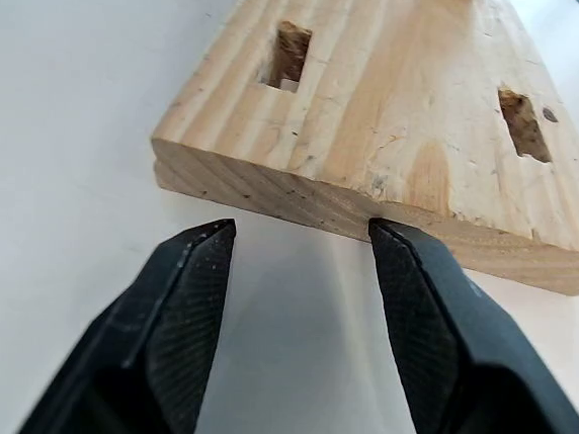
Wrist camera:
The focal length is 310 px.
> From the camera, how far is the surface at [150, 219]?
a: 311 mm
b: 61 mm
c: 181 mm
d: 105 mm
d
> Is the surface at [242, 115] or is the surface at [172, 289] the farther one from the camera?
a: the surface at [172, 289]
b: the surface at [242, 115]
b
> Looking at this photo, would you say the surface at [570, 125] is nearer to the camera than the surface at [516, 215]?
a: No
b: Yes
a
